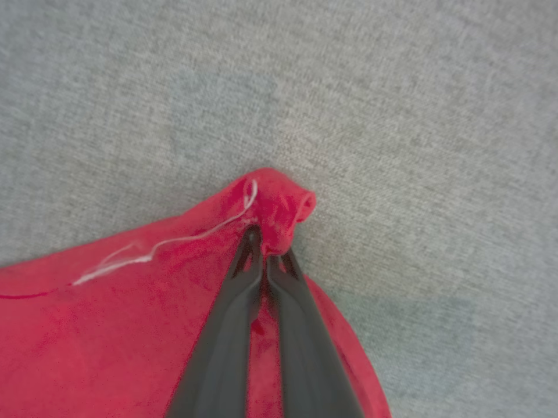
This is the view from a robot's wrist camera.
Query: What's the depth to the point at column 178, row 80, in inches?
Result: The point at column 178, row 80 sits about 3.4 in away.
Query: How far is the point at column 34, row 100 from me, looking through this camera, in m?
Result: It's about 0.083 m away.
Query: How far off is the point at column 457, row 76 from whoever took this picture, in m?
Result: 0.096 m or so.
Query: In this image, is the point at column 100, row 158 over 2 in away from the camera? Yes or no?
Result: Yes
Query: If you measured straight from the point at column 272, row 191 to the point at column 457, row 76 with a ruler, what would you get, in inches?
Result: Approximately 2.8 in.
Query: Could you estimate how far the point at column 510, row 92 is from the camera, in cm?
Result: I'd estimate 9.9 cm.
